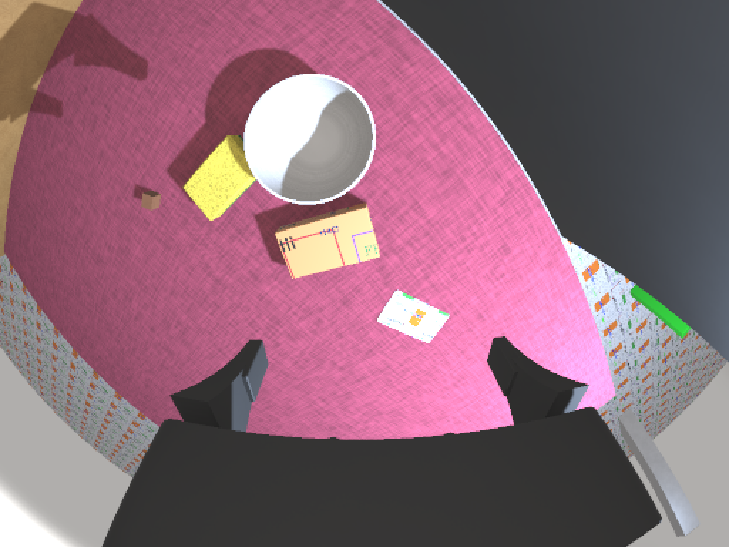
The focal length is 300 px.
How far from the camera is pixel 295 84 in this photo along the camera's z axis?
241 mm

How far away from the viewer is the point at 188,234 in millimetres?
345

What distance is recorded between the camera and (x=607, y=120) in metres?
0.372

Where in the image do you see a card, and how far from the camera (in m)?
(412,316), 0.391 m

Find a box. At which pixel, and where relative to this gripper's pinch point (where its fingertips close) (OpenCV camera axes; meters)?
(328, 241), offset (-0.047, -0.073, 0.187)

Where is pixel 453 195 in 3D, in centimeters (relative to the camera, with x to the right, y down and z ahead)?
(10.3, -9.0, 32.4)

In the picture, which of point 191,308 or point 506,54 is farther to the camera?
point 506,54

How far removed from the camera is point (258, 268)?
1.196ft

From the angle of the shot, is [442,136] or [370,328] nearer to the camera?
[442,136]

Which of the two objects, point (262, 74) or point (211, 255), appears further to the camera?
point (211, 255)

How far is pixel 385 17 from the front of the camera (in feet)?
0.784

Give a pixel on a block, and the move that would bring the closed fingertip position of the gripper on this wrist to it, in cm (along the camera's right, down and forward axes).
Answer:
(151, 200), offset (-28.1, -13.2, 17.2)

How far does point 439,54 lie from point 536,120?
0.414 meters

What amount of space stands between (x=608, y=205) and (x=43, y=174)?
4.095 feet

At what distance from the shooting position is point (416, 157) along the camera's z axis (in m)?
0.307

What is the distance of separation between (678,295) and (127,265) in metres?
1.138

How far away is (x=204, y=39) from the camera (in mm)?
240

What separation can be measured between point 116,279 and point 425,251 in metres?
0.492

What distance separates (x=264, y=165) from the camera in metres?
0.280

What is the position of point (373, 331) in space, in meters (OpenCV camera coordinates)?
(0.013, 0.079, 0.402)

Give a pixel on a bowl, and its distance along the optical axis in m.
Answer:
(309,138), 0.296 m

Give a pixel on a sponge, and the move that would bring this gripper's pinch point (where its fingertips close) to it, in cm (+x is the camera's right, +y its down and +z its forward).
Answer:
[221,178], offset (-16.3, -14.1, 15.3)
